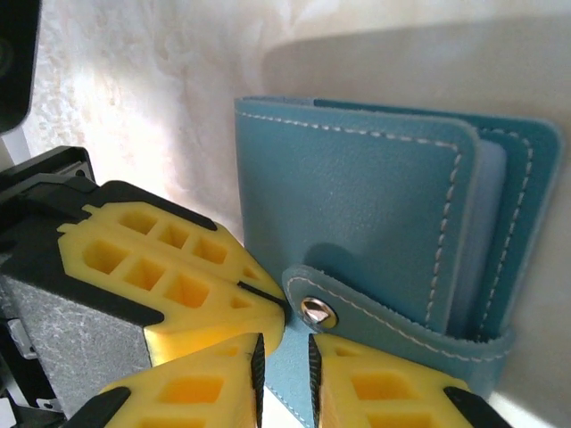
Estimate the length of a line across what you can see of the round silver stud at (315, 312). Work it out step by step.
Physical span ≈ 1.0 cm
Edges: (301, 301), (333, 326)
Apparent span = √((333 − 301)² + (326 − 301)²) = 41 px
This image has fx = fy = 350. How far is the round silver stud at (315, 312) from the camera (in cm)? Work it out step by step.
Distance = focal length × physical span / apparent span = 350 × 1.0 / 41 = 8.5 cm
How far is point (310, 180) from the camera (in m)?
0.08
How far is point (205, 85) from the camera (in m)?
0.14
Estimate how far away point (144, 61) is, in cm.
17.2
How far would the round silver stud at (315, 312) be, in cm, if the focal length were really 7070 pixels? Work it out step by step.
Distance = focal length × physical span / apparent span = 7070 × 1.0 / 41 = 172.4 cm
